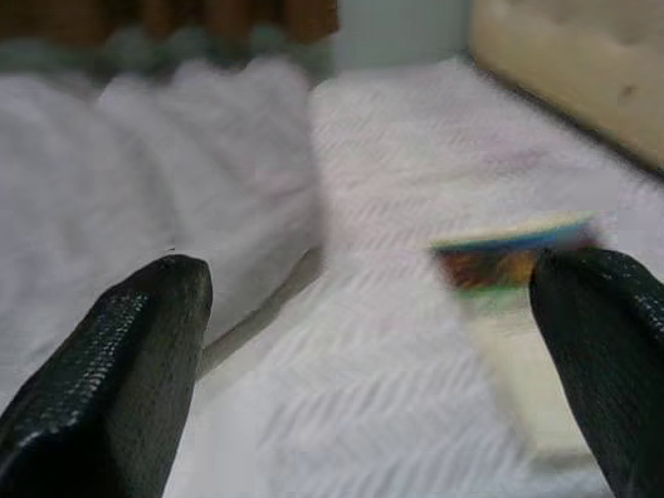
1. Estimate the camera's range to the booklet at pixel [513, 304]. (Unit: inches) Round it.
Approx. 20 inches.
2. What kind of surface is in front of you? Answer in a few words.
A whitish, textured fabric cover
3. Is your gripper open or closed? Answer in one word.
Open
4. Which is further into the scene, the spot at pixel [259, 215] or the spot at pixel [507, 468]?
The spot at pixel [259, 215].
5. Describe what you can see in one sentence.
Two dark gripper fingers reach over a whitish patterned fabric surface, with a flat, pale item with a colourful end on the right and a large heap of whitish cloth on the left.
